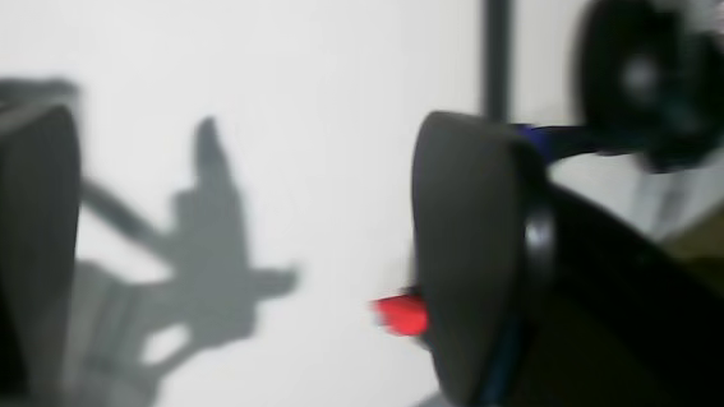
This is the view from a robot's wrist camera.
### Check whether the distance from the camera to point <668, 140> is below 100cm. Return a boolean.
True

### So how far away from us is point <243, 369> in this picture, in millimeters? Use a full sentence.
From the lens, point <243, 369> is about 274mm away.

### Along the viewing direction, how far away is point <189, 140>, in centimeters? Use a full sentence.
In this image, the depth of point <189, 140> is roughly 24.1cm.

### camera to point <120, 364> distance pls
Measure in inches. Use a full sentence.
The z-distance from the camera to point <120, 364> is 9.2in.

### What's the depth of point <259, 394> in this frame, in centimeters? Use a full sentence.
Measured from the camera, point <259, 394> is 28.3cm away.

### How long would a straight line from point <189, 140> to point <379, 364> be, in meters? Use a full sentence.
The Euclidean distance from point <189, 140> to point <379, 364> measures 0.147m.

